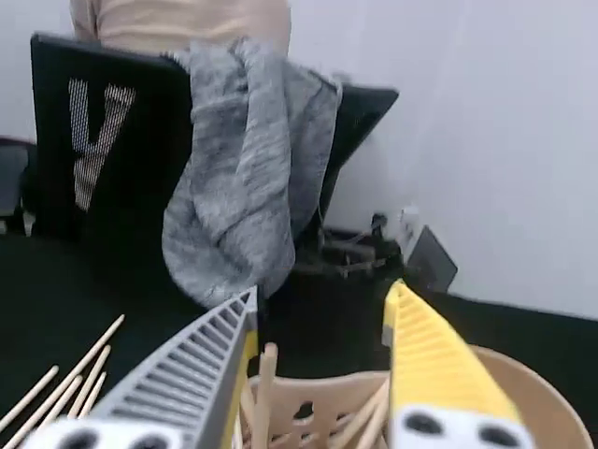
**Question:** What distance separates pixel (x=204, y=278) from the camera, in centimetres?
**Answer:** 43.4

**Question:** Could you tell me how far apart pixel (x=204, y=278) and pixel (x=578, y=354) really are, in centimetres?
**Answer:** 48.4

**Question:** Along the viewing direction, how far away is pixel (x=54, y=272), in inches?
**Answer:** 17.9

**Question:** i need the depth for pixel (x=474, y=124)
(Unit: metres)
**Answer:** 1.361

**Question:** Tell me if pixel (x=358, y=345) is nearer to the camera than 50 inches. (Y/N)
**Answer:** Y

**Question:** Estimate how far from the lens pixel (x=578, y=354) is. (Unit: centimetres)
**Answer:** 54.3

